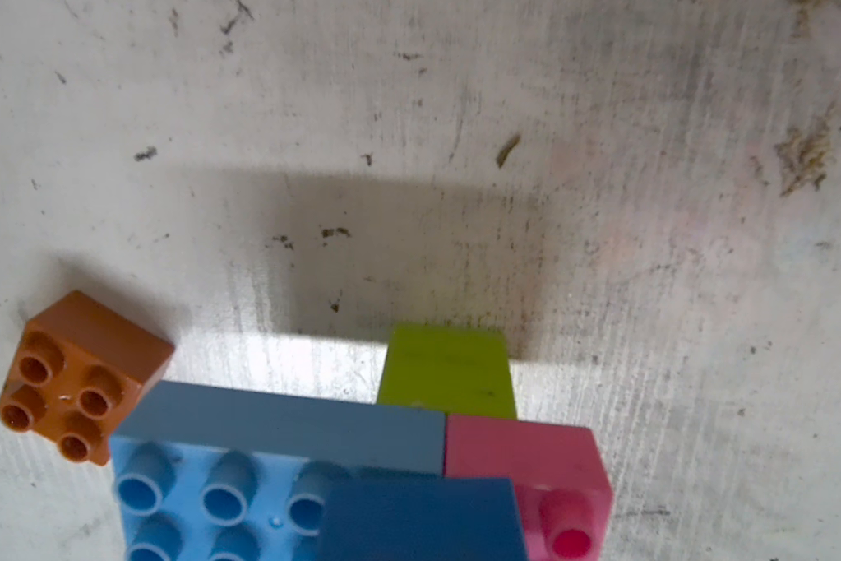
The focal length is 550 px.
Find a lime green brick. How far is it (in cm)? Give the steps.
Pixel: (444, 370)
Edges: (384, 364), (510, 374)
Apparent span = √((510 − 384)² + (374 − 364)²) = 126 px
Real span ≈ 3.2 cm
Depth = focal length × real span ÷ apparent span = 550 × 3.2 ÷ 126 = 14.0 cm
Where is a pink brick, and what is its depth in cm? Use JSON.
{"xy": [559, 489], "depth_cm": 9.7}
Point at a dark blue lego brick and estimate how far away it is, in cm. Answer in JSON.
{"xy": [422, 549], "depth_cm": 8.1}
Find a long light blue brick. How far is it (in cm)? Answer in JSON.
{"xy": [218, 489], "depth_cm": 10.3}
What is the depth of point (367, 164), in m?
0.142
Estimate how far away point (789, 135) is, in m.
0.136
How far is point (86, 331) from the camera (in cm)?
14.7
